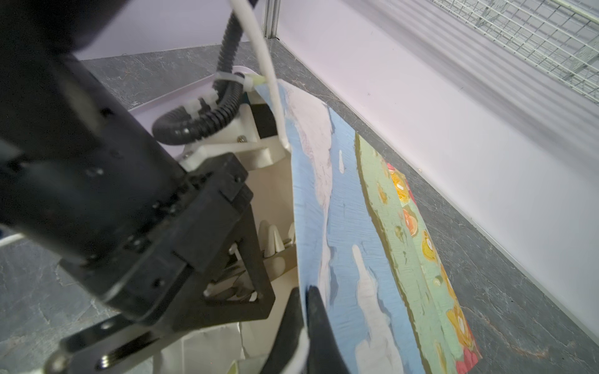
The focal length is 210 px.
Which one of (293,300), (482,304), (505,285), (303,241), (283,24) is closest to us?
(293,300)

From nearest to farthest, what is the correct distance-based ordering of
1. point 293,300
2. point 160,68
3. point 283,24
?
point 293,300
point 160,68
point 283,24

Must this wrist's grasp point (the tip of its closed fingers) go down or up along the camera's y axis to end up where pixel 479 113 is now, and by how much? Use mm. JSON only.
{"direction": "up", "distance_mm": 167}

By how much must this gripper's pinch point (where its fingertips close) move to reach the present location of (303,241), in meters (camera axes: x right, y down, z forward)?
(0.001, -0.023, 0.005)

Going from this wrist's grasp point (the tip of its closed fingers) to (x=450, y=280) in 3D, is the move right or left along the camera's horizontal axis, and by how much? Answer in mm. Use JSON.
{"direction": "right", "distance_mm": 253}

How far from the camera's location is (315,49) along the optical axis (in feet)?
1.98

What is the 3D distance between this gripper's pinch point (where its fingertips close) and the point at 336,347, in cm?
3.2

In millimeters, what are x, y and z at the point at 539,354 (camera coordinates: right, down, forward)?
(369, 256, 327)

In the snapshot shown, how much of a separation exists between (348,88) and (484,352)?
55.8 cm

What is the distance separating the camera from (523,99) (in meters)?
0.35

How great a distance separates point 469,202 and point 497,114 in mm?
178

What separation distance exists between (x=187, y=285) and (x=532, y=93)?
1.712ft

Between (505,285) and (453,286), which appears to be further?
(505,285)

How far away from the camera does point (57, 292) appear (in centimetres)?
22.8

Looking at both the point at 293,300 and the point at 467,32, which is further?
the point at 467,32

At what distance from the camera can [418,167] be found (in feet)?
1.63

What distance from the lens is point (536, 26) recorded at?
1.011 feet

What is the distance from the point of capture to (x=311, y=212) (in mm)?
117

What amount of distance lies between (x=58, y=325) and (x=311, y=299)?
0.990 feet

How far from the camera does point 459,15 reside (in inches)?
14.10

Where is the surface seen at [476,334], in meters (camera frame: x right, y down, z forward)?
(0.263, 0.221, 0.319)

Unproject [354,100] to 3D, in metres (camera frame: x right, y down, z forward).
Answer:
(0.141, -0.201, 0.568)

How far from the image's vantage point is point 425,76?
0.44 meters

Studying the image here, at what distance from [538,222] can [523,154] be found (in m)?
0.13

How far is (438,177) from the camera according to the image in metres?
0.48

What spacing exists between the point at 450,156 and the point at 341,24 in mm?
394

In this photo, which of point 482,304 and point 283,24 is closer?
point 482,304
